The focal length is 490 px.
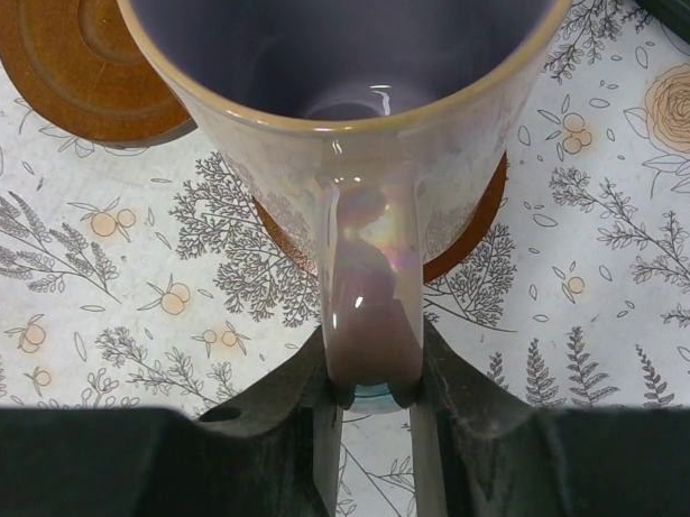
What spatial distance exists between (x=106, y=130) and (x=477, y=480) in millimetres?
221

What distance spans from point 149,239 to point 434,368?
0.556ft

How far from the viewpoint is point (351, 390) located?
0.108 meters

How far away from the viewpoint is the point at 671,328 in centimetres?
20.7

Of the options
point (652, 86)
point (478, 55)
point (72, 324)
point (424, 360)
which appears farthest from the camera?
point (72, 324)

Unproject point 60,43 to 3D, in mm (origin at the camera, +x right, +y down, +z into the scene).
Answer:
(-123, -93, 219)

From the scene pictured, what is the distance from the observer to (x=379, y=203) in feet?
0.317

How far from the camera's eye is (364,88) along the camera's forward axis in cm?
17.5

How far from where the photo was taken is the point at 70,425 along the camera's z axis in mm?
34

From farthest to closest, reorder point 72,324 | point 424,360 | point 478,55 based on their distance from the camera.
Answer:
1. point 72,324
2. point 478,55
3. point 424,360

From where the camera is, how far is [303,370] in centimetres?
9.7

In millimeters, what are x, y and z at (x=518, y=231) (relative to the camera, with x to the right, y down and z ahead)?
(78, -12, 212)

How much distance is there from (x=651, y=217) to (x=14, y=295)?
0.291 meters

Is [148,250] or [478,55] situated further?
[148,250]

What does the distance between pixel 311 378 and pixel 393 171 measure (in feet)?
0.142

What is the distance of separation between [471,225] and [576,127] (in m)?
0.066

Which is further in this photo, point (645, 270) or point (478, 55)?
point (645, 270)

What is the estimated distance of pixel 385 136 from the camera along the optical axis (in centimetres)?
8.4

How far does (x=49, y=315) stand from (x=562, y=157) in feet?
0.797

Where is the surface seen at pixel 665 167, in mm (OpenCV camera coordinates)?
(143, -41, 206)

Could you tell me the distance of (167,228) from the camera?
8.85 inches

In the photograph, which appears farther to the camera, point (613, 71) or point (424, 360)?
point (613, 71)

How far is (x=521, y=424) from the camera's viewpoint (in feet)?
0.129
